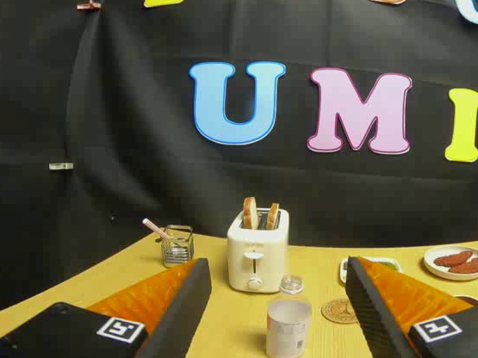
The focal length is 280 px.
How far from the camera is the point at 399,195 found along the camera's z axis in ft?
2.737

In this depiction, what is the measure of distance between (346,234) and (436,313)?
86.8 cm

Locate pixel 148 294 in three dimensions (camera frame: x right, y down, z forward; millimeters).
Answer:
(-42, 60, 114)

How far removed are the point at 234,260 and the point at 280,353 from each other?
0.801 feet

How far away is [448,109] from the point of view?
30.12 inches

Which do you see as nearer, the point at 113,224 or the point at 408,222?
the point at 408,222

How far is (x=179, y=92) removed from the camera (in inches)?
34.83

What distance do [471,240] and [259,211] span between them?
2.953ft

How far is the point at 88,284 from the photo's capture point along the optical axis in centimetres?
53.4

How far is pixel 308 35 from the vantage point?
80.4 cm

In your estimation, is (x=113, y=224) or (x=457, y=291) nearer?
(x=457, y=291)

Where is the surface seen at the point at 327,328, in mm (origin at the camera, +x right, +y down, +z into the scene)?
(143, 321, 429)

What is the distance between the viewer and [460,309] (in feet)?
0.236

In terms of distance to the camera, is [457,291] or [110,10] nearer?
[457,291]

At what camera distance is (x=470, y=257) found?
0.560 metres

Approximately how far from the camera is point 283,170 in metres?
0.879

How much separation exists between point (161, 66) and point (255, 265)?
78.0 centimetres

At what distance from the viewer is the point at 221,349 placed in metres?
0.389

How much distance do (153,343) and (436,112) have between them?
1.044 meters

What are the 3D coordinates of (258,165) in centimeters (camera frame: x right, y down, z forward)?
(5.9, -4.8, 88.8)

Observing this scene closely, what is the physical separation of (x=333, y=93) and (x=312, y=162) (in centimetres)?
26.2
